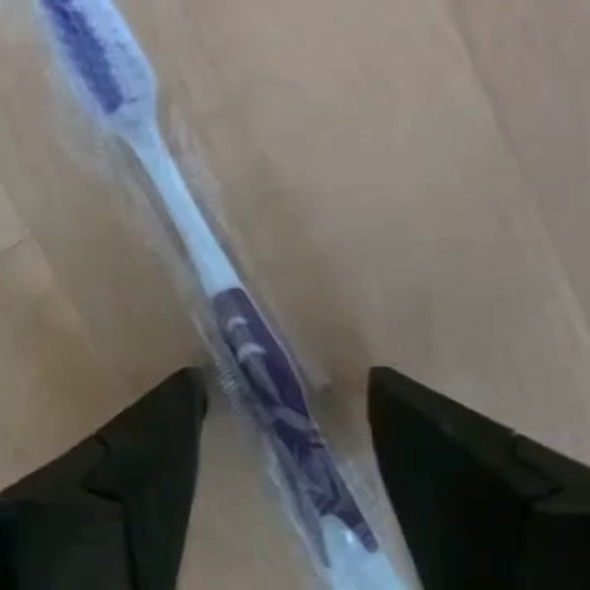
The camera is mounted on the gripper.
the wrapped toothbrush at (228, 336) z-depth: 0.107 metres.
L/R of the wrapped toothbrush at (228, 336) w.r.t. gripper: Left.
